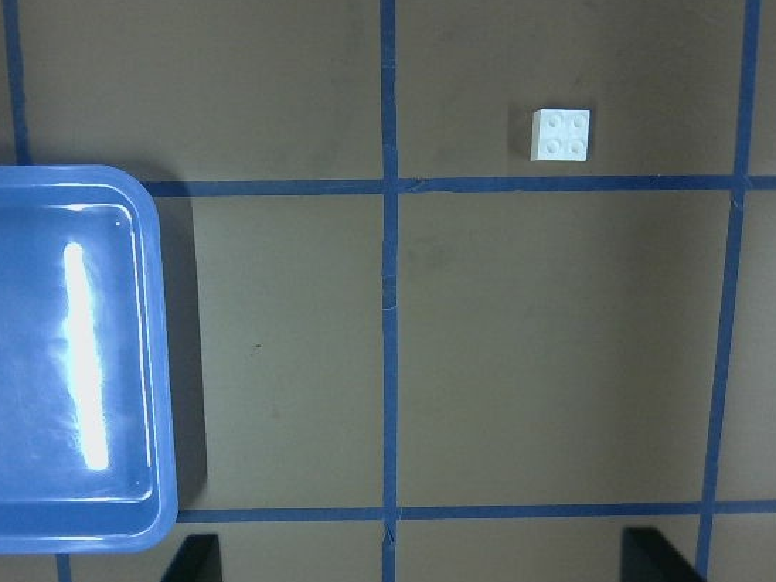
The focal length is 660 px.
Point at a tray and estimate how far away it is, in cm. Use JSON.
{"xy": [40, 358], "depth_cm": 46.1}
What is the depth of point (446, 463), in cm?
48.2
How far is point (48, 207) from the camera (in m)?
0.441
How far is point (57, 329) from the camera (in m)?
0.457
